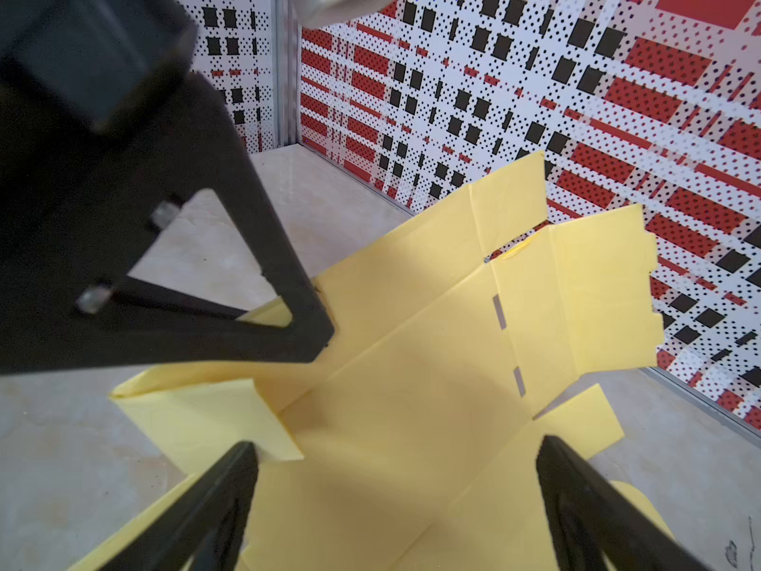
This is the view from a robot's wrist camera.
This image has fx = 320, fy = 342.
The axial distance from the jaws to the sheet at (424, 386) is 0.05 metres.
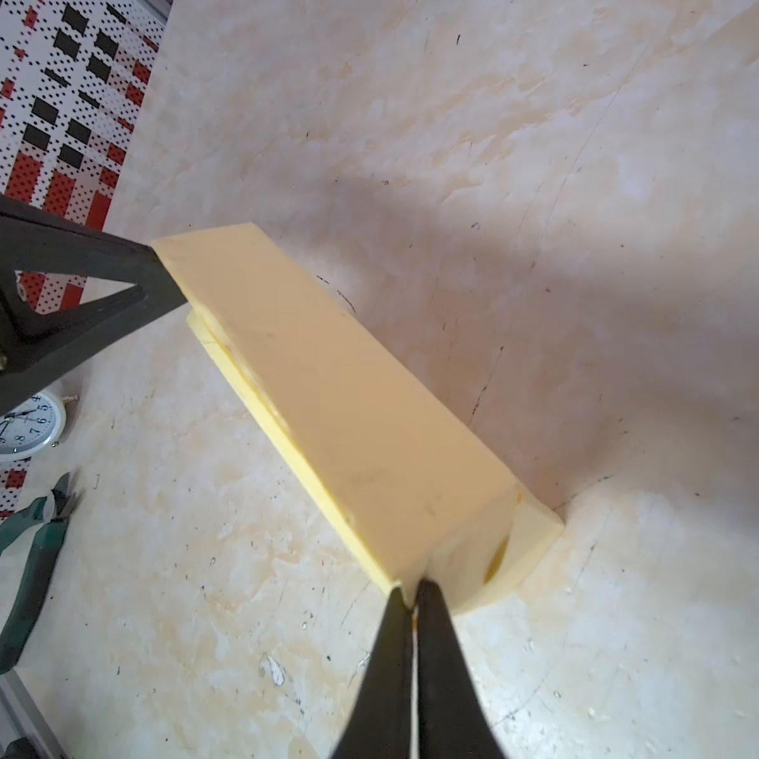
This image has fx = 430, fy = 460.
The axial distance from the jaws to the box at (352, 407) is 0.04 metres.
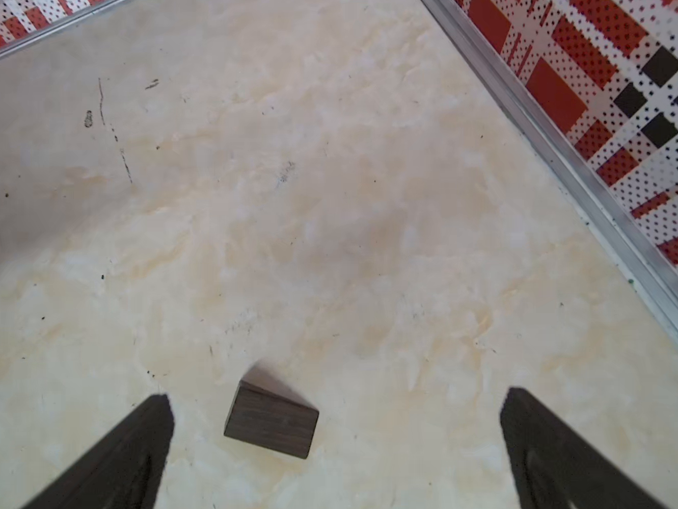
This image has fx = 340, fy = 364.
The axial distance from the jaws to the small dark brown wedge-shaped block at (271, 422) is 0.09 metres.
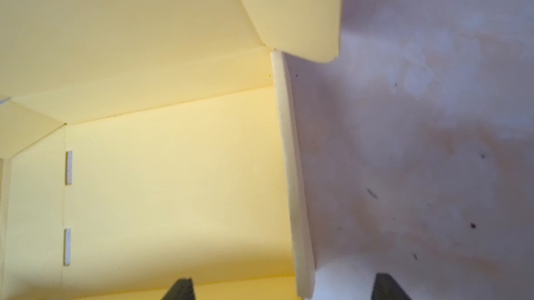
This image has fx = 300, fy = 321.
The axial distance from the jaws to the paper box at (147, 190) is 0.08 metres.
